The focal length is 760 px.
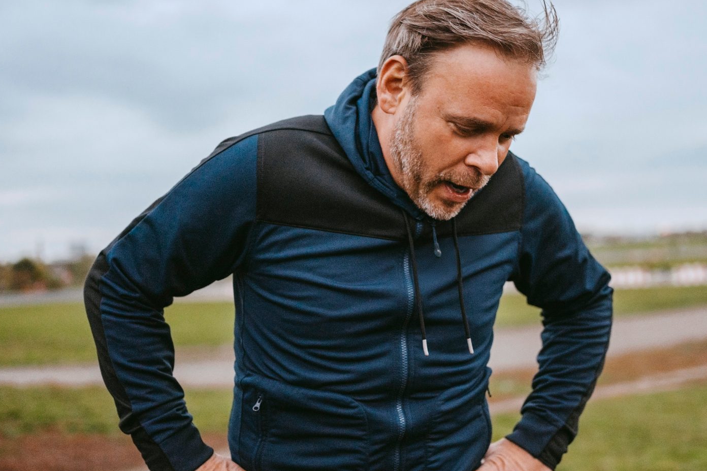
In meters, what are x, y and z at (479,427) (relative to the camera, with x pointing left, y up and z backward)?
(-0.40, -0.61, -2.39)

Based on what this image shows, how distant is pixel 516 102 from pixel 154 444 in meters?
1.42

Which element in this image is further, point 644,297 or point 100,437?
point 644,297

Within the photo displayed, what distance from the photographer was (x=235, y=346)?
243 cm

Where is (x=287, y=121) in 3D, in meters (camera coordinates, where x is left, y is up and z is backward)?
(0.20, 0.35, -2.34)

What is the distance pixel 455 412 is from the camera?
228 centimetres

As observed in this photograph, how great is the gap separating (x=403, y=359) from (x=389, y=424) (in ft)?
0.61

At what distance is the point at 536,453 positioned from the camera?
2.53 meters

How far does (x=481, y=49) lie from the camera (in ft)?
6.65

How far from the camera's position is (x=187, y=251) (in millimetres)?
2172

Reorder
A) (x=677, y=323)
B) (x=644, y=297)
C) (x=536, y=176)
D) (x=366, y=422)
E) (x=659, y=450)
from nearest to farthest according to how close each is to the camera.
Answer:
(x=366, y=422), (x=536, y=176), (x=659, y=450), (x=677, y=323), (x=644, y=297)

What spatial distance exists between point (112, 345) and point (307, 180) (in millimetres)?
717

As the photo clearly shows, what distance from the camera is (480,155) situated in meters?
2.08

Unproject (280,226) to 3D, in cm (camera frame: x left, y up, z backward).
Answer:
(21, 3, -218)

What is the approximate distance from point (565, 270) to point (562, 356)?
0.32 m

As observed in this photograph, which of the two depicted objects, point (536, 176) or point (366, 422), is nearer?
point (366, 422)

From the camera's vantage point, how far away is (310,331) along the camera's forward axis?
2.16 m

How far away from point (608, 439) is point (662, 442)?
0.81m

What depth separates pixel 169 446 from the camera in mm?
2221

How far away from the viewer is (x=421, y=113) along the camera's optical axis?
2.10 m

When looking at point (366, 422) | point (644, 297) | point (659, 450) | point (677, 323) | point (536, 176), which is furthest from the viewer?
point (644, 297)

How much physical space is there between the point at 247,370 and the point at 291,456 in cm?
28

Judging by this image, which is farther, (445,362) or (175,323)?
(175,323)
